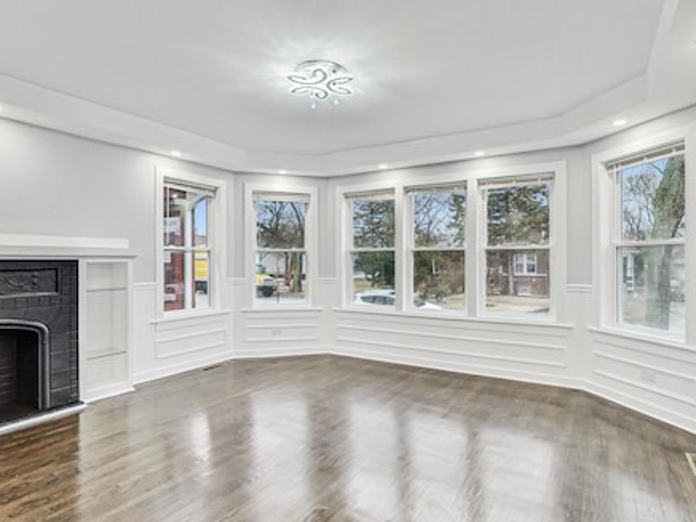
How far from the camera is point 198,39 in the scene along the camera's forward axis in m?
2.88

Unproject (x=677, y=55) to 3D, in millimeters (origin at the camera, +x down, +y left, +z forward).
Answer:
(-1221, -1952, 2703)

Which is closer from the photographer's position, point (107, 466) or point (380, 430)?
point (107, 466)

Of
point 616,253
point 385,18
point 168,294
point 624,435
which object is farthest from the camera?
point 168,294

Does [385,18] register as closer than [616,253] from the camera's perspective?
Yes

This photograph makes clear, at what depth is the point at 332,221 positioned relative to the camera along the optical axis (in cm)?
627

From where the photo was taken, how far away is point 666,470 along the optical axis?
283cm

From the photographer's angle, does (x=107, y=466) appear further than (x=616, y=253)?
No

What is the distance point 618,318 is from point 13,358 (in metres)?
5.47

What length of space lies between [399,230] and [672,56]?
3.44 m

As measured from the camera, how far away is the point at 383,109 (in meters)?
4.24

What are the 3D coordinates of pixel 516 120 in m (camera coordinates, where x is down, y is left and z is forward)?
(-1.41, -1.68, 4.57)

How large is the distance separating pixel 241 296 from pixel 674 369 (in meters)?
4.69

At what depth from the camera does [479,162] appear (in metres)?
5.21

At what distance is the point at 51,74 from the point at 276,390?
326 cm

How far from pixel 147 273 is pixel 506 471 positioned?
4.00m

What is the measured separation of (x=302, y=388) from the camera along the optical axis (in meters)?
4.57

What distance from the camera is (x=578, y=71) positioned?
3374 millimetres

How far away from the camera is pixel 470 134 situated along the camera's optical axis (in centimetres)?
497

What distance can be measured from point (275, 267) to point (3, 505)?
4144 millimetres

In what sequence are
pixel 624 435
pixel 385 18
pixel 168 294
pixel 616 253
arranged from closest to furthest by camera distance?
pixel 385 18, pixel 624 435, pixel 616 253, pixel 168 294

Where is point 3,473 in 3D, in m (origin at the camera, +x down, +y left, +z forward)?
(1.30, 2.10, 2.81)

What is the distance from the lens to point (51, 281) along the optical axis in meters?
3.97
